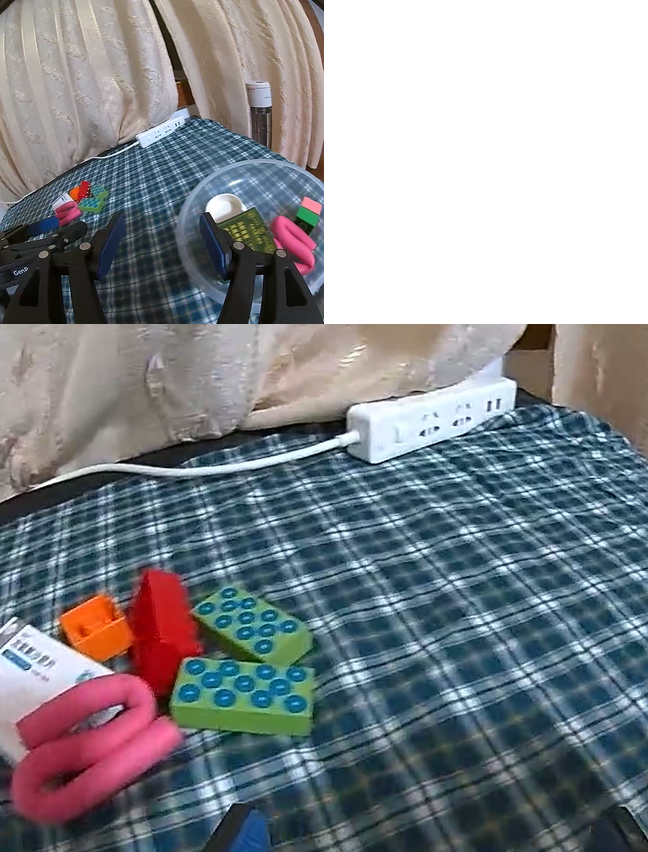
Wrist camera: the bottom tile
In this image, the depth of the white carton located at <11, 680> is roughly 24.8 centimeters.
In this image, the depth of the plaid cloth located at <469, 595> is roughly 29.6 centimeters.
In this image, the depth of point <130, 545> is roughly 37.3 centimeters.
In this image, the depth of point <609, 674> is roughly 24.2 centimeters.
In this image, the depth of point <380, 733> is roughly 22.9 centimeters.
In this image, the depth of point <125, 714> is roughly 22.9 centimeters.
